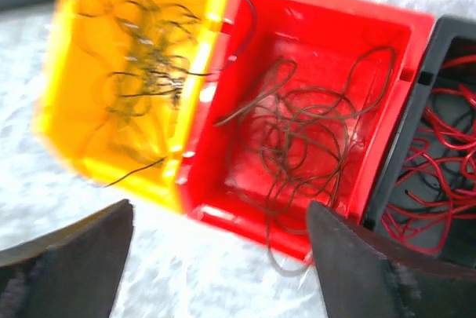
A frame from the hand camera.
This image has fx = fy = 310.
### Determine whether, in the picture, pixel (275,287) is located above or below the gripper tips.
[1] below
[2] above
1

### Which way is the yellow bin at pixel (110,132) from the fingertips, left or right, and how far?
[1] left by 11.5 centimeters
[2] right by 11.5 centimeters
1

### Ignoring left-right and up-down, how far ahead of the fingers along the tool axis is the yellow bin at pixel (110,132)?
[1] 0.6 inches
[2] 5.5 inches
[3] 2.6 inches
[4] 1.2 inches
2

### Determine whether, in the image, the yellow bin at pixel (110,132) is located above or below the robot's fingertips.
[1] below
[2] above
2

